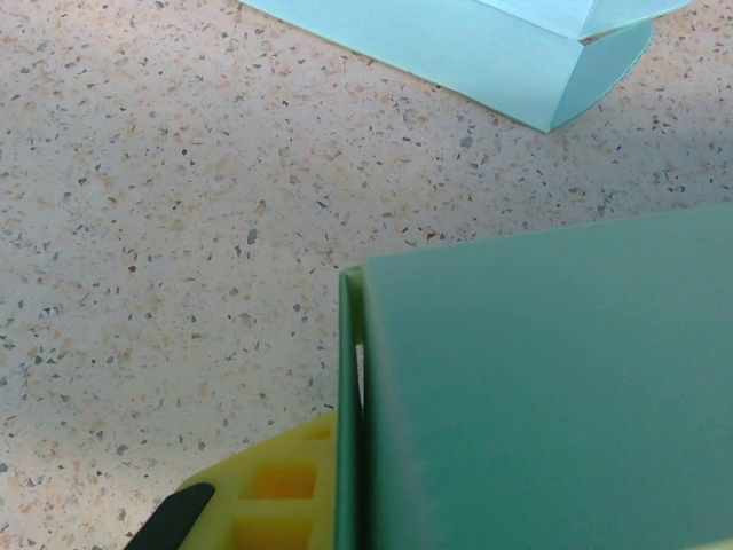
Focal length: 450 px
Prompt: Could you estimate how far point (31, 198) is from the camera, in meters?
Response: Around 0.154m.

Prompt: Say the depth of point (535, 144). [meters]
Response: Estimated at 0.166m.

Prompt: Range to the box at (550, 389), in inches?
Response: About 2.8in.

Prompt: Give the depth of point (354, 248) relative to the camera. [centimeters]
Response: That's 15.4cm.

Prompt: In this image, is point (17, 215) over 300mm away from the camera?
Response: no

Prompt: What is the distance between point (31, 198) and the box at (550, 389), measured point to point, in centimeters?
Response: Approximately 17.4cm.

